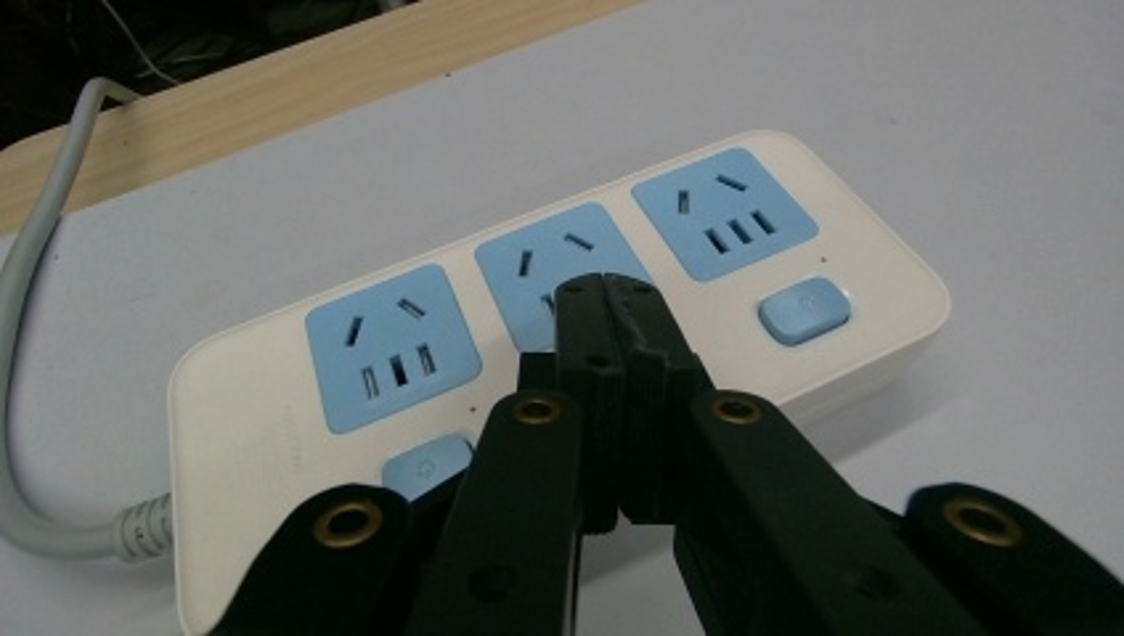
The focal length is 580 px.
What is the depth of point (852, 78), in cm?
20.5
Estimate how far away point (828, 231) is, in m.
0.132
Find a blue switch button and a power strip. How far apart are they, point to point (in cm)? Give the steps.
Blue switch button: at (807, 311), depth ≈ 12.0 cm
Power strip: at (340, 390), depth ≈ 12.2 cm
Difference across the image ≈ 9.9 cm
Depth difference = 12.2 - 12.0 = 0.2 cm
Total distance = sqrt(difference across the image^2 + depth difference^2) = sqrt(9.9^2 + 0.2^2) = 9.9 cm
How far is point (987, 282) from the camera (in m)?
0.155
